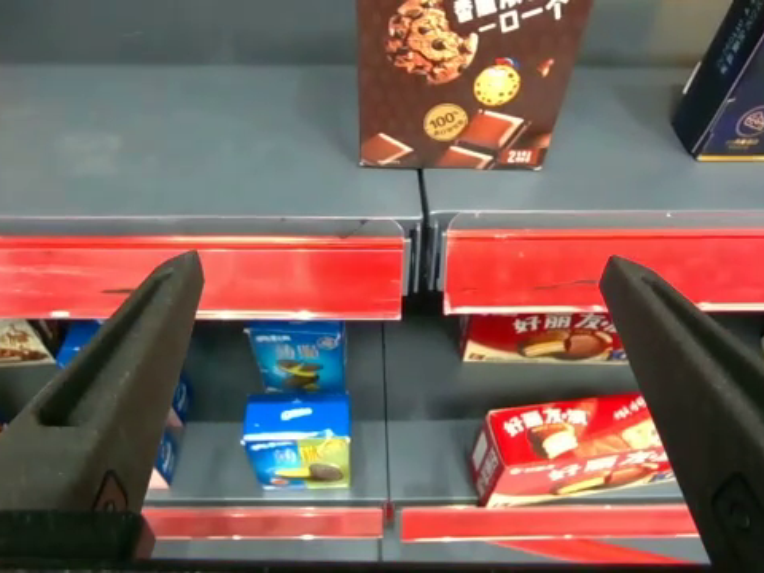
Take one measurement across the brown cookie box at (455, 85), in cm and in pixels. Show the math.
Physical span ≈ 8.8 cm
Edge pixels: (358, 85), (567, 85)
Span in pixels = 567 - 358 = 209 px
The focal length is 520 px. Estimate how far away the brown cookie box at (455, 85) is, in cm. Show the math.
Distance = focal length × physical span / span in pixels = 520 × 8.8 / 209 = 21.9 cm
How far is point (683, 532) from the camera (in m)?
0.573
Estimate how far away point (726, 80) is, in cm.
23.7
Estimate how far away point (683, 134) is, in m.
0.271
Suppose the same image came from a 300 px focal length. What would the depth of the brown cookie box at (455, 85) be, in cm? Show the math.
Distance = focal length × physical span / span in pixels = 300 × 8.8 / 209 = 12.6 cm
